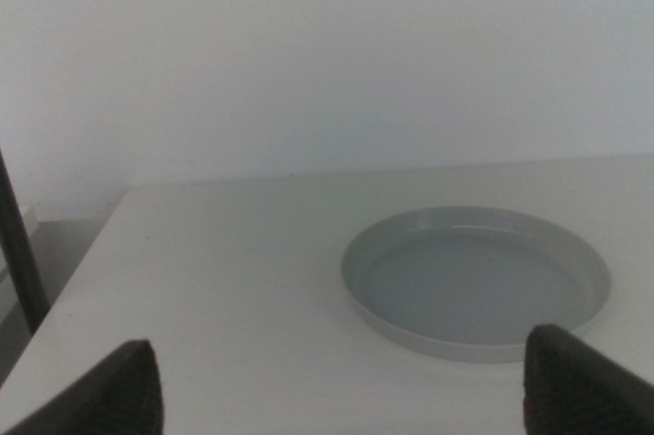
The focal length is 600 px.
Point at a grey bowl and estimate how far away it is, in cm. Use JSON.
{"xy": [465, 274], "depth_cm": 45.3}
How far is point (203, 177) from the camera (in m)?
0.650
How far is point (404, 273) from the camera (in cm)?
45.9
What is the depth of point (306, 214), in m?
0.567
